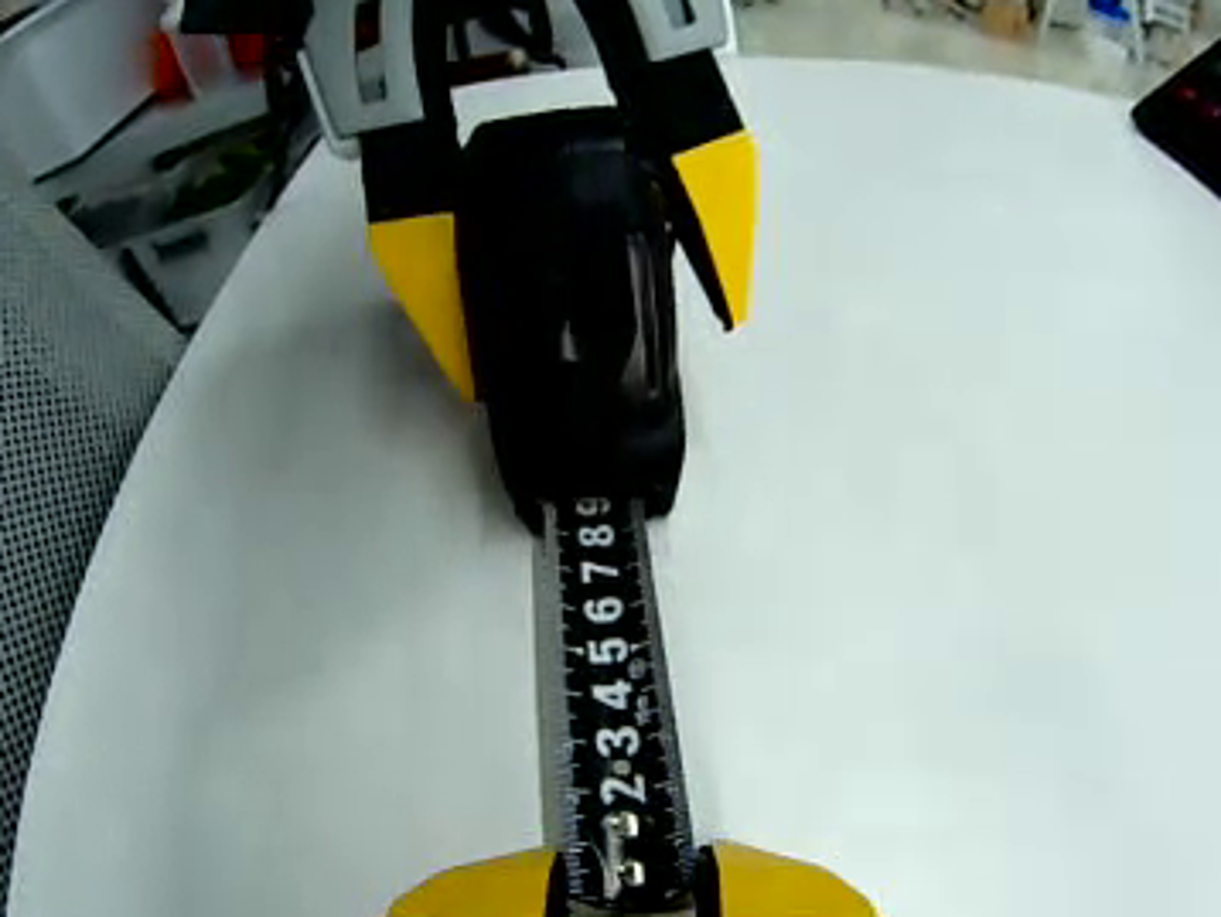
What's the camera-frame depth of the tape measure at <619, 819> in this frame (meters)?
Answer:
0.119 m
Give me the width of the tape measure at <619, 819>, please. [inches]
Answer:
0.9 in
